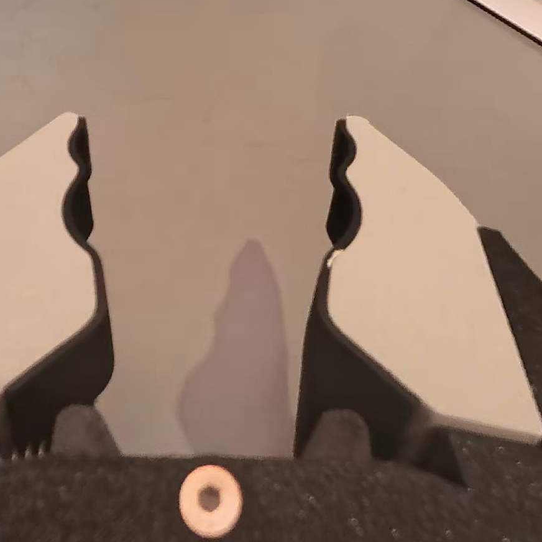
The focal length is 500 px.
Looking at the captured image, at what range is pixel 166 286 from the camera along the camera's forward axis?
206 mm

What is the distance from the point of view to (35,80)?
0.24 meters

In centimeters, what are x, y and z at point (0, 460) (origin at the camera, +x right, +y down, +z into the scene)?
(-3.5, 2.3, 6.8)

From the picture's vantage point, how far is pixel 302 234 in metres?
0.23

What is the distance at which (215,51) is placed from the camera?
27.7 cm

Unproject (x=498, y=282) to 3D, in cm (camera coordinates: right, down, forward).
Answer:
(3.5, 0.0, 8.6)

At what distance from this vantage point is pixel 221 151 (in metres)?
0.24

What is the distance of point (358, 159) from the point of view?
107 mm

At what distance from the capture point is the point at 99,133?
0.23m

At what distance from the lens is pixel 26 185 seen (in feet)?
0.30

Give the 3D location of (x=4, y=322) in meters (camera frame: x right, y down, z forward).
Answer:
(-0.038, 0.006, 0.070)

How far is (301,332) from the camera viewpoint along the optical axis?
0.21 meters
